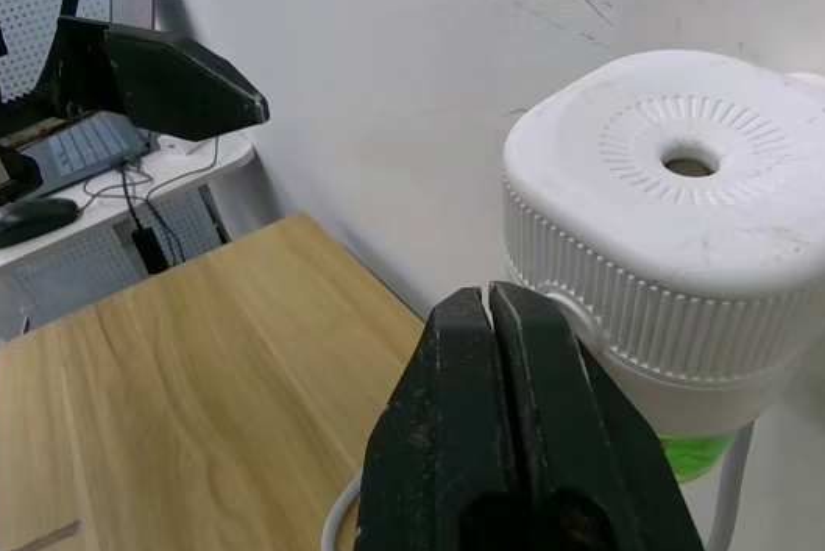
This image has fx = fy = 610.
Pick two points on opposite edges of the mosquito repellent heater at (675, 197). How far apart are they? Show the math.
Actual size ≈ 5.9 cm
Edge pixels: (562, 91), (818, 331)
Apparent size = √((818 - 562)² + (331 - 91)²) = 351 px
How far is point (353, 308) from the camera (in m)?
0.483
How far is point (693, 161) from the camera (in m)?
0.103
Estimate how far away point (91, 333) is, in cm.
52.0
